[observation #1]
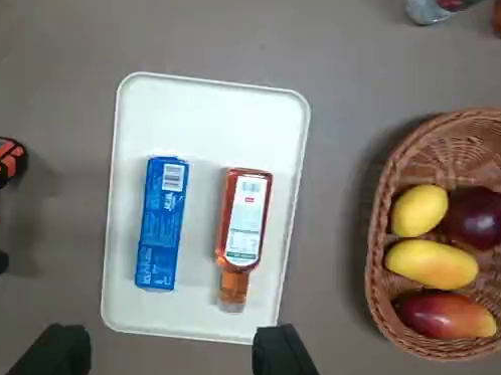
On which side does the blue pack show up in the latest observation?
left
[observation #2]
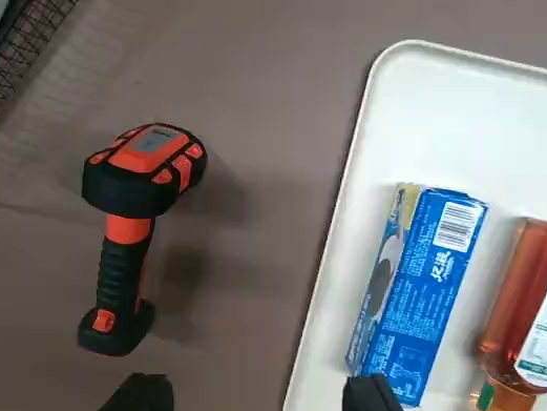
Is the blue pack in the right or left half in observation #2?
right
